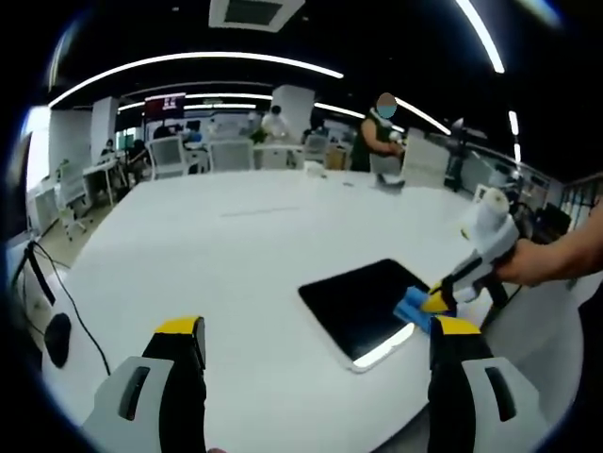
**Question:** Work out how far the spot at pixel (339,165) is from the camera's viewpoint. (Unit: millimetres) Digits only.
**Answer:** 3867

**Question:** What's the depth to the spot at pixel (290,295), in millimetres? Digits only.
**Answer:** 294

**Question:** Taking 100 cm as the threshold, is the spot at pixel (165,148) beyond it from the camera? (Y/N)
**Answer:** Y

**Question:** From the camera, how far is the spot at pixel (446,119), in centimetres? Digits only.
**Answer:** 449

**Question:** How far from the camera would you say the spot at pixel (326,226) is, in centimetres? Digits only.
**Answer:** 53

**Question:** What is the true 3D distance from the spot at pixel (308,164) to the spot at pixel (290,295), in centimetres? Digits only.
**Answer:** 92

